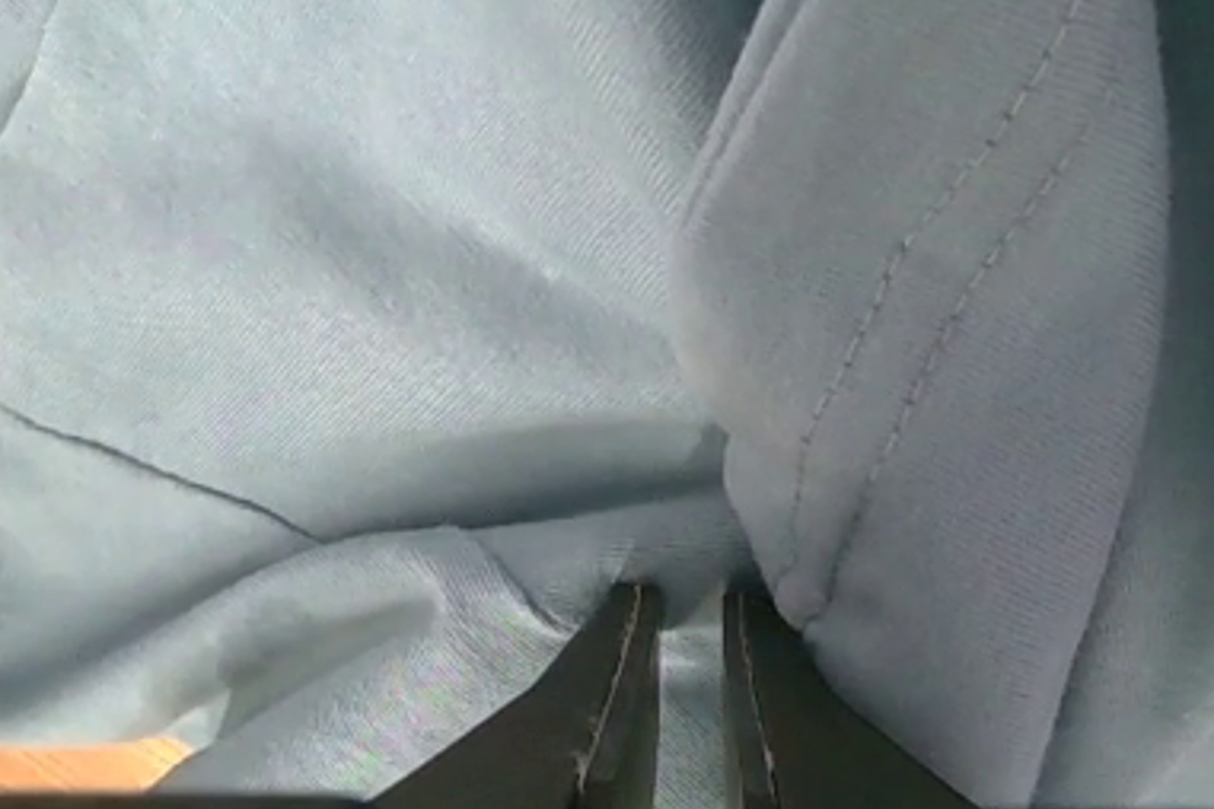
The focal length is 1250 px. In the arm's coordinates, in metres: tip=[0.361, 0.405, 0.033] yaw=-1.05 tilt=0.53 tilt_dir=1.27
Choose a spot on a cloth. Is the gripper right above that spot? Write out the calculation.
Cloth: at (1065, 186)
Going straight down, the gripper lands at: (689, 598)
Gap right in the picture ≈ 0.037 m
Gap up in the picture ≈ 0.056 m
Picture right, in the arm's axes = (cos(yaw), sin(yaw)) = (cos(-1.05), sin(-1.05)) = (0.498, -0.867)
Picture up, in the arm's axes = (-sin(yaw), cos(yaw)) = (0.867, 0.498)
Move = gap right × picture right + gap up × picture up = 0.037 × (0.498, -0.867) + 0.056 × (0.867, 0.498) = (0.067, -0.004) m
New position = tip + move = (0.361, 0.405) + (0.067, -0.004) = (0.428, 0.401) m
Length of the move = √(0.067² + (-0.004)²) = 0.067 m
Lined up (within 0.02 m)? 0.067 ≥ 0.02, so no
